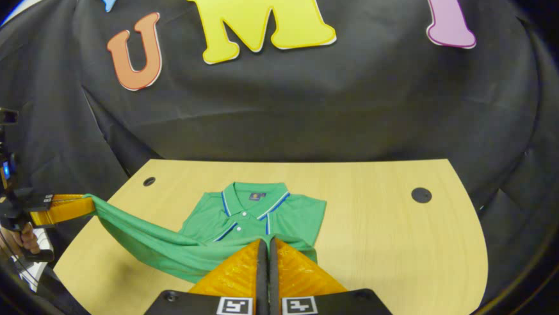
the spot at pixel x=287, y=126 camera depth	529 mm
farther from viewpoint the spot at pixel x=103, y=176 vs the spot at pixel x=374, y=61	the spot at pixel x=103, y=176
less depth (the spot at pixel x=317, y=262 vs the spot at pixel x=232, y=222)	the spot at pixel x=317, y=262
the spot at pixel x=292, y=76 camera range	439 mm
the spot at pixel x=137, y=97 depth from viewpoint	582 mm
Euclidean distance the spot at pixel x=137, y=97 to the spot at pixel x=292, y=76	561 mm
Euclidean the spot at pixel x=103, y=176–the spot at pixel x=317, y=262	951 mm
